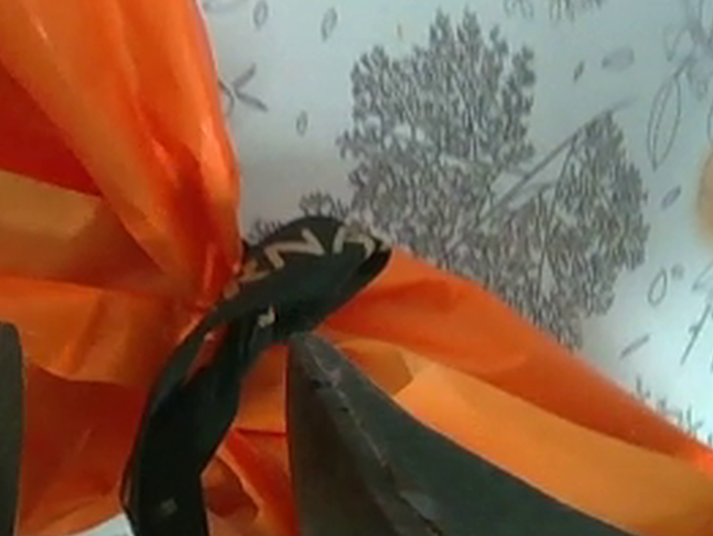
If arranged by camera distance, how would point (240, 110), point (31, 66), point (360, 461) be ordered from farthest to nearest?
point (240, 110), point (31, 66), point (360, 461)

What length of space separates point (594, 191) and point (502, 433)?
8.9 centimetres

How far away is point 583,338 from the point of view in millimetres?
270

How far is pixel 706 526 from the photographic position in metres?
0.200

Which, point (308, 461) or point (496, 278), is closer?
point (308, 461)

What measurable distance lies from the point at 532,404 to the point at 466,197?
0.058 metres

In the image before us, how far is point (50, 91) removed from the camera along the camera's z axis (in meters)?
0.152

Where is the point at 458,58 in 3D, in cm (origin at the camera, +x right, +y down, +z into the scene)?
(2.2, -4.6, 23.9)

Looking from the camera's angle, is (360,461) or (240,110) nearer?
(360,461)

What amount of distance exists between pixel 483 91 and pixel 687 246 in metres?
0.072

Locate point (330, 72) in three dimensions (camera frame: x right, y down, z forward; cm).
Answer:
(-0.6, -4.1, 22.5)

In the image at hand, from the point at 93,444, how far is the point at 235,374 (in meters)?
0.027

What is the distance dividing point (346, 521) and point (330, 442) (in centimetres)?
1.3

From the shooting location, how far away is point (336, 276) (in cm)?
18.1

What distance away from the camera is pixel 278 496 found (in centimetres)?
19.2

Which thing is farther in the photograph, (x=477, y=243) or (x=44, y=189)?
(x=477, y=243)

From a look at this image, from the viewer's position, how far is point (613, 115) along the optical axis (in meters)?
0.262

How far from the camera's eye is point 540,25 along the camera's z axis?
0.814 feet

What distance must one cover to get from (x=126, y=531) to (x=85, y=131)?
3.93 inches

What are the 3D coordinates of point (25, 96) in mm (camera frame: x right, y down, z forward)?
(-52, -27, 161)

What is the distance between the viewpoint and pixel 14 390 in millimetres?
132

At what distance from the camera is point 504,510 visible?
0.088 m

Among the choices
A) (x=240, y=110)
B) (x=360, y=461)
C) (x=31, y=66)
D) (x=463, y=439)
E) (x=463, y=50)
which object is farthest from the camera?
(x=463, y=50)
